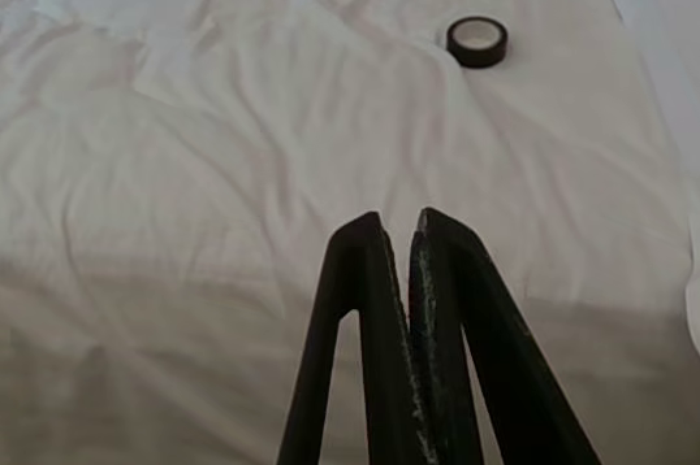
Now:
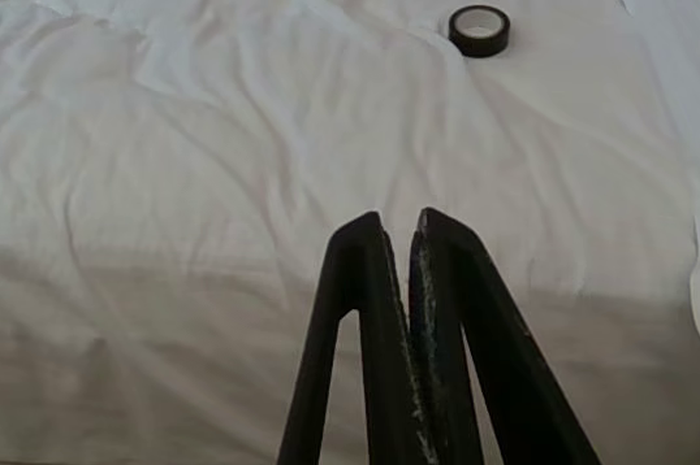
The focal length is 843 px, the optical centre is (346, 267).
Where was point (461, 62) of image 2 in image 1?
[459, 73]
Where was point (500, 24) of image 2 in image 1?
[498, 35]
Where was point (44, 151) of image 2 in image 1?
[43, 158]
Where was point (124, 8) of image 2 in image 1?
[123, 16]
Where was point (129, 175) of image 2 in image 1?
[127, 183]
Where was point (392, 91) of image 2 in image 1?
[390, 101]
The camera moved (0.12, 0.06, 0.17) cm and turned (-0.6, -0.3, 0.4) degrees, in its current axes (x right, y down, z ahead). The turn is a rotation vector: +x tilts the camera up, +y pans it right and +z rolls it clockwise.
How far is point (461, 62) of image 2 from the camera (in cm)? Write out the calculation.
Match in image 1: (459, 73)
Lens distortion: small
Corrected for the turn = (459, 73) rotated by (0.6, 0.3, -0.4) degrees = (462, 63)
Shift in x = 462 - 461 = 1 px, too small to triangulate
Depth by eye: about 73.9 cm
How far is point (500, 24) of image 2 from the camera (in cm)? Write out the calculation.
Match in image 1: (498, 35)
Lens distortion: small
Corrected for the turn = (498, 35) rotated by (0.6, 0.3, -0.4) degrees = (501, 24)
Shift in x = 501 - 500 = 1 px, too small to triangulate
Depth by eye: about 76.8 cm
